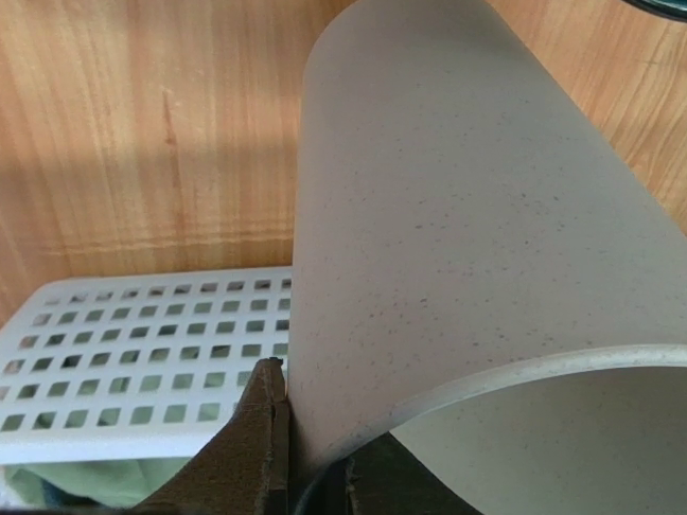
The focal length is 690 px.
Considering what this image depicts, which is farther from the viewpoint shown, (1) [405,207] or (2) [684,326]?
(1) [405,207]

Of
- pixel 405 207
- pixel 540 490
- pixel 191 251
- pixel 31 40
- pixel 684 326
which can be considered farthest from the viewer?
pixel 191 251

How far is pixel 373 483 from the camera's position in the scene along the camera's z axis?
3.19 inches

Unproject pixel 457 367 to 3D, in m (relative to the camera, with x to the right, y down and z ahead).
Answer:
(0.014, 0.014, 0.084)

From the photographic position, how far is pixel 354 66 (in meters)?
0.160

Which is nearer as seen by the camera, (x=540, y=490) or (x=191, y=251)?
(x=540, y=490)

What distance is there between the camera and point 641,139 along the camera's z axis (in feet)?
0.822

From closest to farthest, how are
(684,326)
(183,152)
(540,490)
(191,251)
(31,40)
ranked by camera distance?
(684,326) < (540,490) < (31,40) < (183,152) < (191,251)

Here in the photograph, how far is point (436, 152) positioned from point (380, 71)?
3.8 cm

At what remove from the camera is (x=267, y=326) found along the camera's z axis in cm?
24.0

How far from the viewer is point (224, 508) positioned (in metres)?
0.072

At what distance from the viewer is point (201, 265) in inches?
11.39

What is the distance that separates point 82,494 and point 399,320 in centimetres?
25.2

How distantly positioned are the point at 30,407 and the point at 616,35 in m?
0.218

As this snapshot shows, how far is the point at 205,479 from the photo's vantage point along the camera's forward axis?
82 mm

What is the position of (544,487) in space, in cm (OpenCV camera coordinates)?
(4.3, 5.0, 14.8)

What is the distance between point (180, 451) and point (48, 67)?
5.12 inches

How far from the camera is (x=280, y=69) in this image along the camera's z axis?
22.6cm

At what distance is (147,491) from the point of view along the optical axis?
0.307 meters

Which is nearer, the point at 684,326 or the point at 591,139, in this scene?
the point at 684,326

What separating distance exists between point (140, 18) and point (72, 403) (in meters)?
0.121

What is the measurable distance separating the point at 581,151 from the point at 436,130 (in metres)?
0.026

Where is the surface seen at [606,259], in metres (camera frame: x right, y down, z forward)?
(0.037, 0.000, 0.097)
